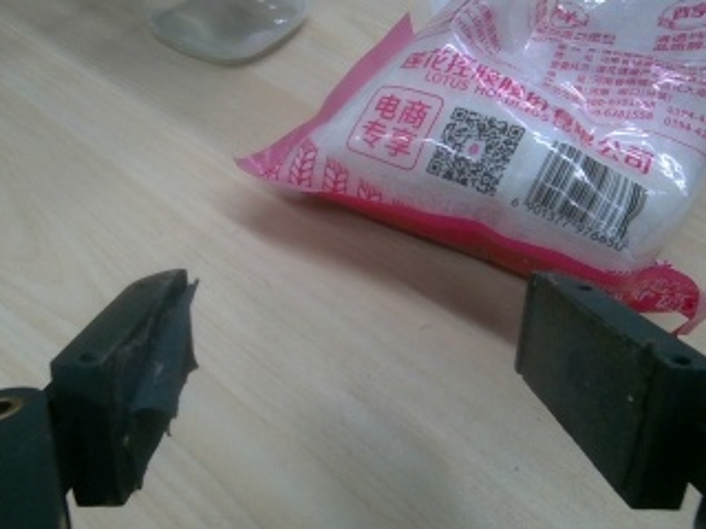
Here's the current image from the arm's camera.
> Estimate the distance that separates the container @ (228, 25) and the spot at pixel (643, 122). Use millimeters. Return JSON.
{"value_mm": 197}
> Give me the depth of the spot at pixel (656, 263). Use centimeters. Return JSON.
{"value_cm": 15.1}
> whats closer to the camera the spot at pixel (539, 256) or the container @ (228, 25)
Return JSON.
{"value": "spot at pixel (539, 256)"}
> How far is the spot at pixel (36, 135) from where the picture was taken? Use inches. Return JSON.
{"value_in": 7.5}
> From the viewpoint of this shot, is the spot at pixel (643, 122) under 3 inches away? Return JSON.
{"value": false}
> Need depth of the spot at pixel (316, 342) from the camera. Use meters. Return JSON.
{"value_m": 0.155}
